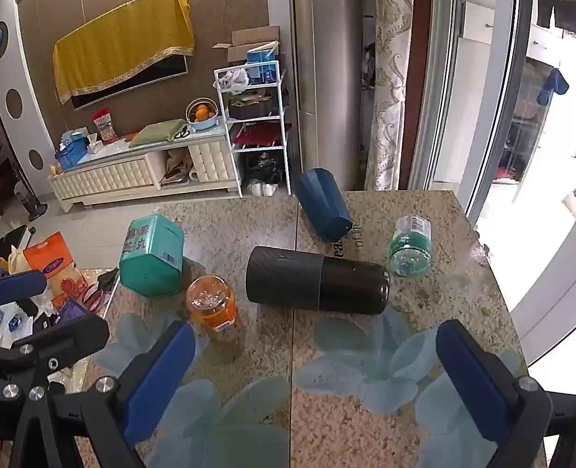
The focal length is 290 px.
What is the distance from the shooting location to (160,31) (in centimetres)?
131.4

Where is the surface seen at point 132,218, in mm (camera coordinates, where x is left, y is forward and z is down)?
(1083, 1803, -110)

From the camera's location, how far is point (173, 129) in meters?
1.660

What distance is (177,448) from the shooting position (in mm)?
265

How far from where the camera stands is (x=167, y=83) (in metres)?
1.615

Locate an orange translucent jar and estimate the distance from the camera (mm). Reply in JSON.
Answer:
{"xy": [212, 303], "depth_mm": 351}

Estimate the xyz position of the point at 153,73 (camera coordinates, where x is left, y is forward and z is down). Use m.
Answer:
(0.900, 1.530, -1.041)

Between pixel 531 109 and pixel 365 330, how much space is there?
5.435ft

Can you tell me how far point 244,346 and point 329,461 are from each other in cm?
18.4

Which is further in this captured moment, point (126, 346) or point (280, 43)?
point (280, 43)

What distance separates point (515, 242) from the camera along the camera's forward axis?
132.6 cm

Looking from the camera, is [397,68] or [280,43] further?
[280,43]

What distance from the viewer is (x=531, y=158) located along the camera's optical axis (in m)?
1.123

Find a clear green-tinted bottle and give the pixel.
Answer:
[411, 246]

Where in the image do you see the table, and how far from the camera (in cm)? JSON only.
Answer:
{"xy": [361, 437], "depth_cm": 26.0}

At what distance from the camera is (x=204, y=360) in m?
0.351

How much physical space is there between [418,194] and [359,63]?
1067 mm

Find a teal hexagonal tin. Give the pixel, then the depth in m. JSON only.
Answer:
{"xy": [152, 256], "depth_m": 0.372}

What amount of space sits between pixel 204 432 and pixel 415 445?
0.820 feet

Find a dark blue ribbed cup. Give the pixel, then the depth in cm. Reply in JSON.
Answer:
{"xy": [325, 204], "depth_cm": 45.7}

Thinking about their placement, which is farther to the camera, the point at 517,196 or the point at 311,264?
the point at 517,196

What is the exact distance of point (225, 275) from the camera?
0.451 metres
